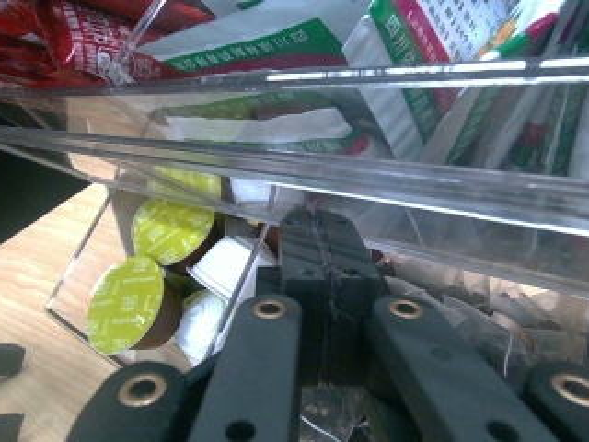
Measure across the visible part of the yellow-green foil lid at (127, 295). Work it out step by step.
Physical span ~ 5.2 cm
Edge pixels: (112, 352), (138, 256)
Span in pixels = sqrt((138 - 112)**2 + (352 - 256)**2) = 99 px
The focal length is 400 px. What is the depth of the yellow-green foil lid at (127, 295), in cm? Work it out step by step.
Depth = focal length * physical span / span in pixels = 400 * 5.2 / 99 = 21.0 cm
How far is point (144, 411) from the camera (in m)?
0.051
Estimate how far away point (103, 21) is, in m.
0.123
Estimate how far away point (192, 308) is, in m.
0.215
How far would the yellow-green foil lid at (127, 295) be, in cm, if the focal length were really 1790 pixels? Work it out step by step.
Depth = focal length * physical span / span in pixels = 1790 * 5.2 / 99 = 94.0 cm
